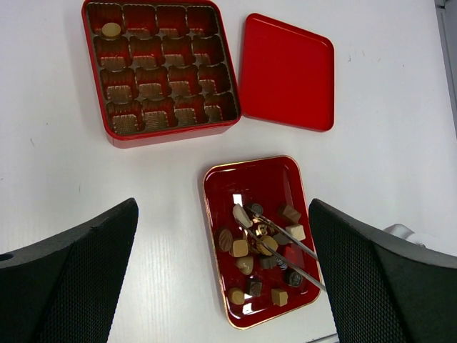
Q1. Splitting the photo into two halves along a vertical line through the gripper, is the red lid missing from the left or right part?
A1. left

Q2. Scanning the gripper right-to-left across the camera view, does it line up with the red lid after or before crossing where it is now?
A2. before

